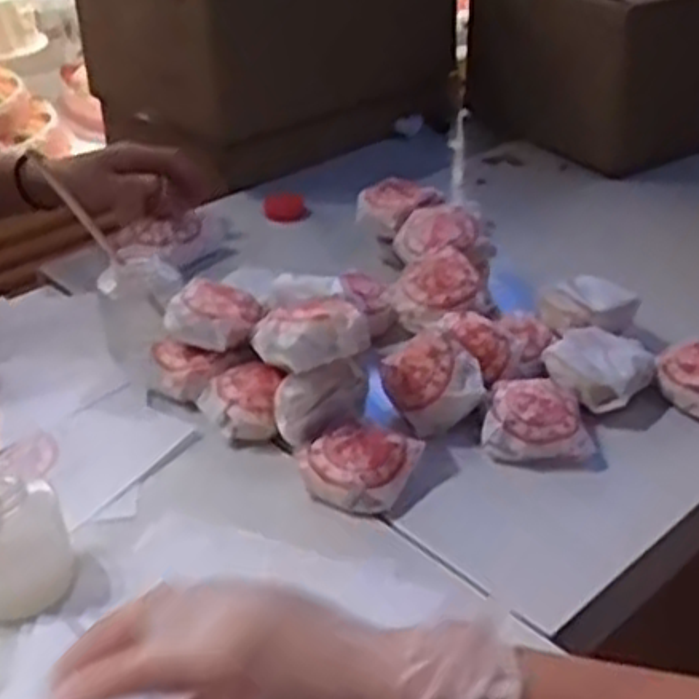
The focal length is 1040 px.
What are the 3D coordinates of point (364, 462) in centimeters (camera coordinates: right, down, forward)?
(1.0, 7.2, 67.4)

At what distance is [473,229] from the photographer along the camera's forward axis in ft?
2.78

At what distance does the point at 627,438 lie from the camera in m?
0.72

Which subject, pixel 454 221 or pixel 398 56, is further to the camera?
pixel 398 56

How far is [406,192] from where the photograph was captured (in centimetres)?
89.0

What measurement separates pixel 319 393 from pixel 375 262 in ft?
0.90

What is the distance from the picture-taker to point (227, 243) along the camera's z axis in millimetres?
973

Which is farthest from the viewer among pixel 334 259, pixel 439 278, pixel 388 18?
pixel 388 18

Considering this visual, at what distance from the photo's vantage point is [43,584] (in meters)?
0.62

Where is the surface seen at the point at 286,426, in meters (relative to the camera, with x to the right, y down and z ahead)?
(-0.042, 0.051, 0.699)

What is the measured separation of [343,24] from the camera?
1.08 m

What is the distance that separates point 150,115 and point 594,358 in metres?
0.57

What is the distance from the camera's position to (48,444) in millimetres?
745

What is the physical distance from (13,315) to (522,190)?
22.30 inches

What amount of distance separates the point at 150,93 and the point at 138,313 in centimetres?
35.3

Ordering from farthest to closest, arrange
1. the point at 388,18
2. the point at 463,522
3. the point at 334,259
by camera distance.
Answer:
the point at 388,18
the point at 334,259
the point at 463,522

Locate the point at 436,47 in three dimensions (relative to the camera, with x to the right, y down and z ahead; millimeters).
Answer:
(96, -335, 1136)

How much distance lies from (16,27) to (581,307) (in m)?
1.44

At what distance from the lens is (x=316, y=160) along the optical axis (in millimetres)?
1123

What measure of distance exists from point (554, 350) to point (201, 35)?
0.47 metres

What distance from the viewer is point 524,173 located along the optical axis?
3.657ft

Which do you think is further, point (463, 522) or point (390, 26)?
point (390, 26)

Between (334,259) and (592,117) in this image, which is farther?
(592,117)
